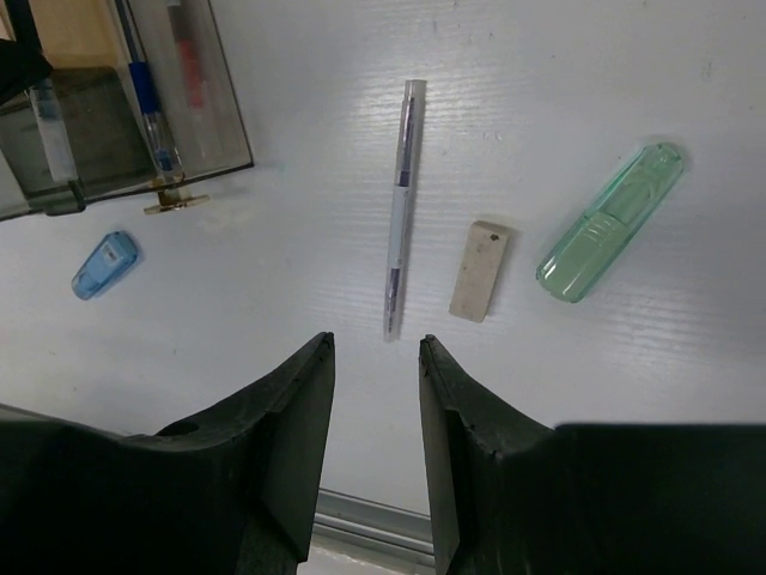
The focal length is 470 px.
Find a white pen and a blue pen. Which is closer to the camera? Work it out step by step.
White pen: pixel (413, 107), depth ≈ 24.4 cm
Blue pen: pixel (160, 140), depth ≈ 30.1 cm
Comparison: 24.4 < 30.1
Closer: white pen
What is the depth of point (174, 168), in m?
0.31
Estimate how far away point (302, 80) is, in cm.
26.1
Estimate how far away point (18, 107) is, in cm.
33.9
